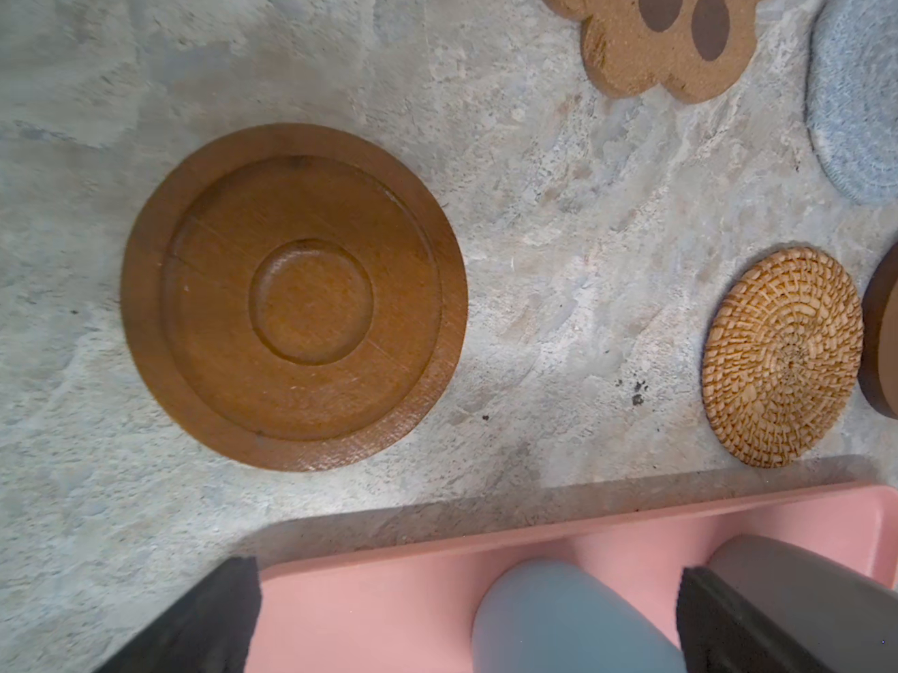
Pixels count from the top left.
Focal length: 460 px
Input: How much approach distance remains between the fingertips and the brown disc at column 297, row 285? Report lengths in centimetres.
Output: 8.4 centimetres in the pointing direction.
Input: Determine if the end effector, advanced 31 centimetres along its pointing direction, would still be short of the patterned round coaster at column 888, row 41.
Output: no
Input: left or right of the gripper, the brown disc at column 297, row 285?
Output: Going by the photo, left.
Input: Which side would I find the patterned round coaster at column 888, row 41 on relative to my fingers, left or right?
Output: Pretty sure it's right.
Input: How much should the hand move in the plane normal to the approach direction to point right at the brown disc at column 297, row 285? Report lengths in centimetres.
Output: Go 6.1 centimetres to the left and 2.4 centimetres up.
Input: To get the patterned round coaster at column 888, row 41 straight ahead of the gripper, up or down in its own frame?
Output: It's up in the gripper's frame.
